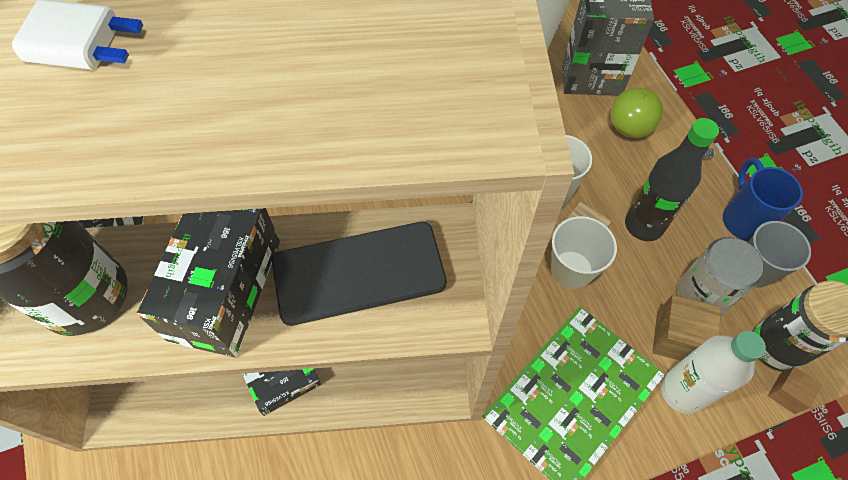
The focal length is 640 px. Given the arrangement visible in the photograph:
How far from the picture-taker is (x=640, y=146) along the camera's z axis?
101.8 cm

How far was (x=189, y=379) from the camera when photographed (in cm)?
82.8

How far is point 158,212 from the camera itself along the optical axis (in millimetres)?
315

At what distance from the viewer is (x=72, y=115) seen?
32.9 cm

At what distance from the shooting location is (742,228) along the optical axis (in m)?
0.921

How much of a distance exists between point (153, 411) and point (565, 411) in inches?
20.65

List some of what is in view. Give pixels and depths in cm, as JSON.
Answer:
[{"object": "box", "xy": [211, 279], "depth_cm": 51.2}, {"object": "can", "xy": [723, 273], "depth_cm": 79.4}]

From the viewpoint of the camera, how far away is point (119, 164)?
31.5 cm

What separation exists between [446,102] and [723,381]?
538 millimetres

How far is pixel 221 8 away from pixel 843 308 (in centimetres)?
73.4

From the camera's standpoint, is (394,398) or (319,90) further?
(394,398)

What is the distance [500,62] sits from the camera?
0.346 m

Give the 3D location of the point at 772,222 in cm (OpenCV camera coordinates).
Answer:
(47.1, -2.4, 86.0)

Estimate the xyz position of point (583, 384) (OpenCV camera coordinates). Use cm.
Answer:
(20.7, 18.8, 82.6)

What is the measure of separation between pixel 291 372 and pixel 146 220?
0.277 m

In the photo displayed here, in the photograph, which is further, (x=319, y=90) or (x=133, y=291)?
(x=133, y=291)

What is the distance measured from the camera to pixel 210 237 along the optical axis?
0.530 meters

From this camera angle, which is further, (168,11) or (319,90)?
(168,11)
